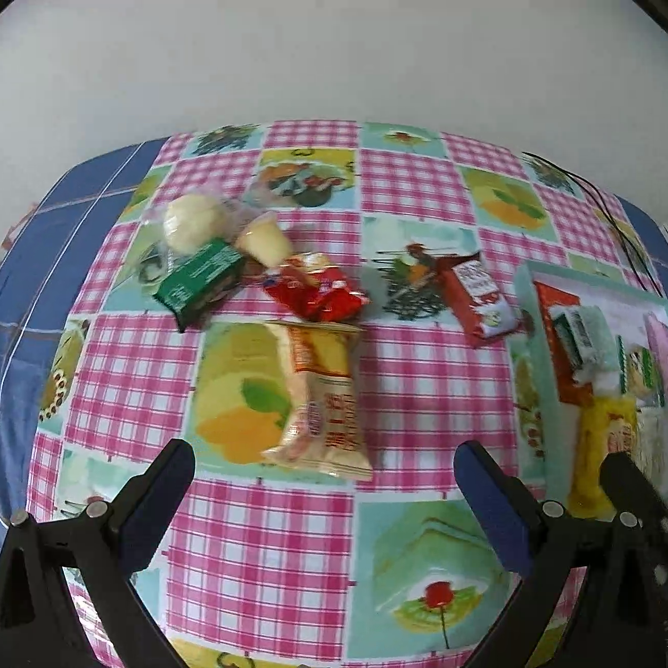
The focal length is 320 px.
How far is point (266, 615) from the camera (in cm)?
14.9
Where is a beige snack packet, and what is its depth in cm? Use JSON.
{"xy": [323, 405], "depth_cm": 17.3}
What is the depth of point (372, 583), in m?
0.160
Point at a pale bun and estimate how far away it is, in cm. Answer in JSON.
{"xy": [192, 220], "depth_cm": 23.8}
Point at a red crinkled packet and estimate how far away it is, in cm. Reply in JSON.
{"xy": [318, 295], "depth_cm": 20.0}
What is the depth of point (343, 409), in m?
0.179
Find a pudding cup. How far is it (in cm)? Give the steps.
Pixel: (265, 238)
Endpoints: (252, 257), (280, 228)
Size in pixels = sqrt((280 - 252)^2 + (257 - 228)^2) = 40 px
Actual size: about 3.3 cm
Distance = focal length * actual size / size in pixels = 320 * 3.3 / 40 = 26.4 cm
